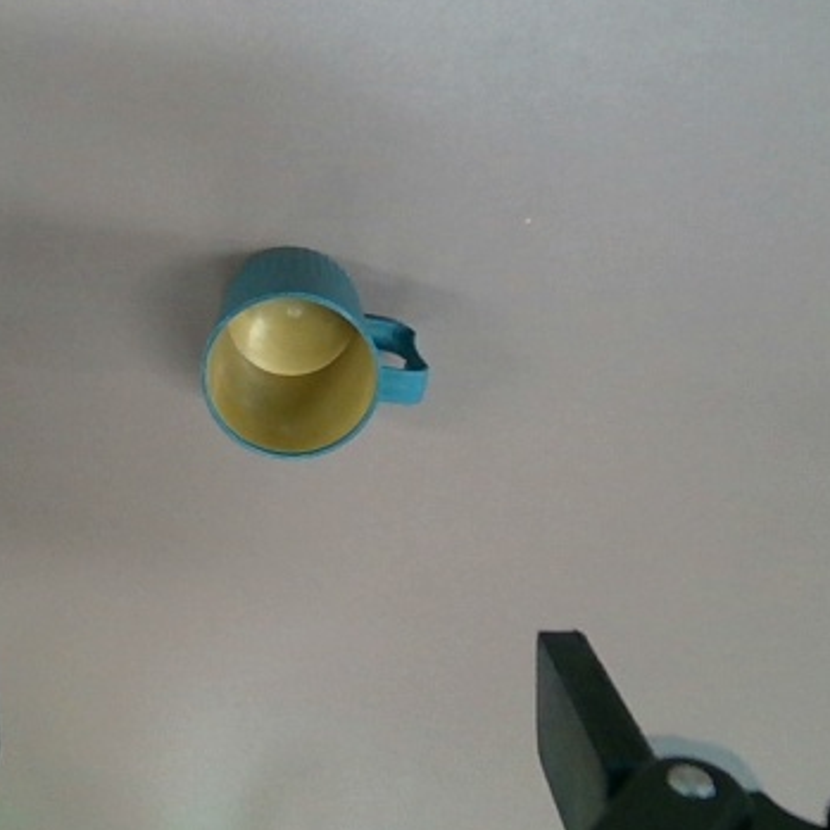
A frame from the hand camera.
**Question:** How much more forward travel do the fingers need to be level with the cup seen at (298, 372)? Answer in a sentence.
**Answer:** Looking down the gripper's axis, the fingertips are behind the cup seen at (298, 372) by 0.344 metres.

